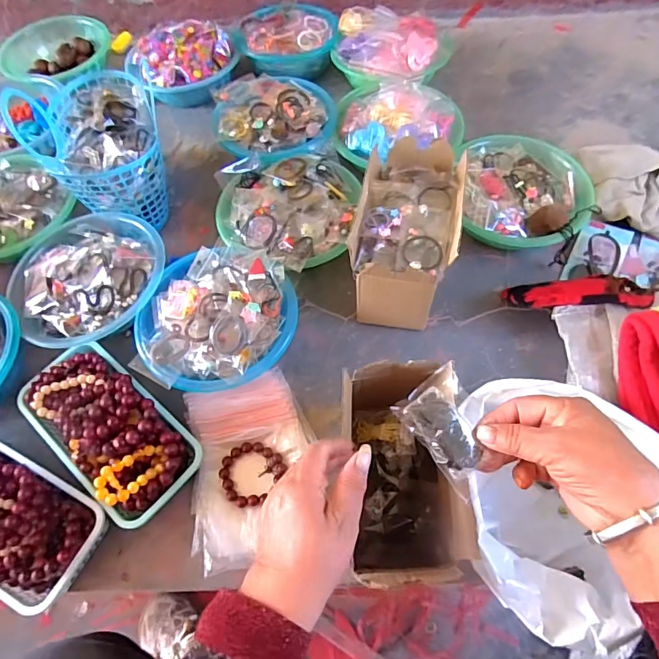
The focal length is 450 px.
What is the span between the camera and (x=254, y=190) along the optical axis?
0.744 m

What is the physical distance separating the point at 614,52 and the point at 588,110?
22.9cm

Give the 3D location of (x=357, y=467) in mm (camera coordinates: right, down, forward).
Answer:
(21, 101, 331)

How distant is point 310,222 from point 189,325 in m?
0.242

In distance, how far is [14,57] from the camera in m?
1.013

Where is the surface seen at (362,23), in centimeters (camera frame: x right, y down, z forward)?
(6.9, -63.9, 94.2)

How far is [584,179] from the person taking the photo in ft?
2.442

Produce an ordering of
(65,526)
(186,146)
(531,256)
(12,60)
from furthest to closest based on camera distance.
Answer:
1. (12,60)
2. (186,146)
3. (531,256)
4. (65,526)

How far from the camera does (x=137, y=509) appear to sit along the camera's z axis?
0.546 metres

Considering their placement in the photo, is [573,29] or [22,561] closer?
[22,561]

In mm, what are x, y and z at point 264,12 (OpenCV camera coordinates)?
(-146, -709, 1007)

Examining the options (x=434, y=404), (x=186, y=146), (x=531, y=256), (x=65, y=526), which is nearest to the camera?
(x=434, y=404)

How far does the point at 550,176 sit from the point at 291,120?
456mm

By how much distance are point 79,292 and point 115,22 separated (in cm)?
82.7

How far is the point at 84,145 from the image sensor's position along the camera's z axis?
712 mm

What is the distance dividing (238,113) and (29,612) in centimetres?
80.2

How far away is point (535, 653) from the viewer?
667 millimetres

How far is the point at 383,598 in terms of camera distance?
691 mm

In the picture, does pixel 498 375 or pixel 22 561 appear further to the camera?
pixel 498 375

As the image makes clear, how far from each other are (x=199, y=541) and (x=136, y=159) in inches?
21.68

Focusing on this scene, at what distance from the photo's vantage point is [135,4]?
106.1 cm

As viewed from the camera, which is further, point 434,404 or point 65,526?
point 65,526

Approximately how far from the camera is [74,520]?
54.1 cm
